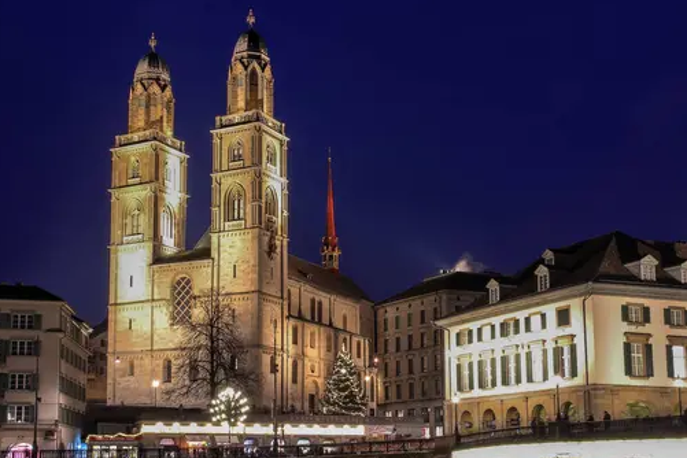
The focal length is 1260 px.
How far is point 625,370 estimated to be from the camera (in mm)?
76473

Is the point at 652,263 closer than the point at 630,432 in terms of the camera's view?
No

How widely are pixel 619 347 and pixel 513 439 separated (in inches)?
679

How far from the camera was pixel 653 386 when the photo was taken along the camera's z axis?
7689cm

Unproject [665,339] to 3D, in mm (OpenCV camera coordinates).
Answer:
(19941, 6830, 77926)

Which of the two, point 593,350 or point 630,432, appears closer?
point 630,432

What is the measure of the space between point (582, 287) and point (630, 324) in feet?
12.1

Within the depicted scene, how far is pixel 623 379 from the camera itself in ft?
250

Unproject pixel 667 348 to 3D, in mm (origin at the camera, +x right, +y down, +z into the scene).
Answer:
(20010, 7418, 77856)

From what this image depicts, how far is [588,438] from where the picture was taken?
54.7m

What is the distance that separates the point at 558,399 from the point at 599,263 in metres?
8.97

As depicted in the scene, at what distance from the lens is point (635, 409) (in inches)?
3012

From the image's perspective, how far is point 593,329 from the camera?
3007 inches

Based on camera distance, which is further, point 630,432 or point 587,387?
point 587,387

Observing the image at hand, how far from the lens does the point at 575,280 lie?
79.5 metres

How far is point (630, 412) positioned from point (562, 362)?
17.5ft

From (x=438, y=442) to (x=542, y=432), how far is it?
15.4 m

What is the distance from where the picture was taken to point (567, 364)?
78609mm

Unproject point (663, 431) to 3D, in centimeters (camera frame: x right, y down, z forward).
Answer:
(1284, 813, 5055)

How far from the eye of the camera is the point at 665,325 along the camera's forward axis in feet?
257

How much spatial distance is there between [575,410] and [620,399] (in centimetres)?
294
